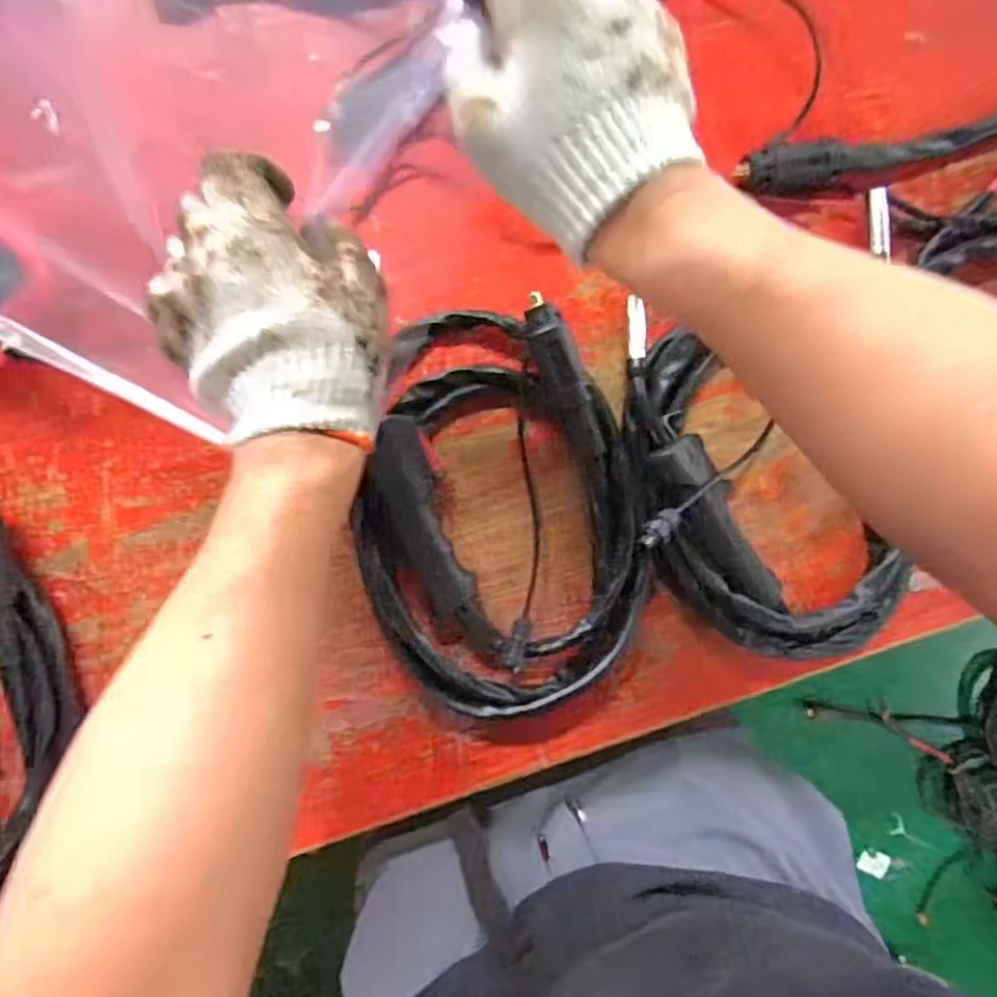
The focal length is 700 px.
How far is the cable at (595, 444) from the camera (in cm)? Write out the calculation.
Edges: (534, 294), (531, 715)
Physical size: about 32.7 cm
Size in pixels = sqrt((534 - 531)^2 + (715 - 294)^2) = 421 px
Distance = focal length * physical size / size in pixels = 700 * 32.7 / 421 = 54.4 cm
